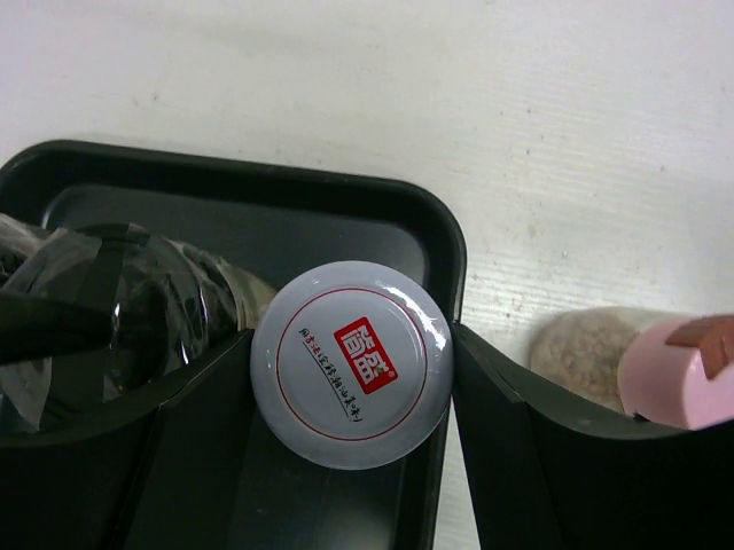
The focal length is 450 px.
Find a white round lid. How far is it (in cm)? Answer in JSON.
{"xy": [352, 355], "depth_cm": 12.8}
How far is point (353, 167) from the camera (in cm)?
24.2
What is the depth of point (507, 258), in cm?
23.3
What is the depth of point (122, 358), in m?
0.121
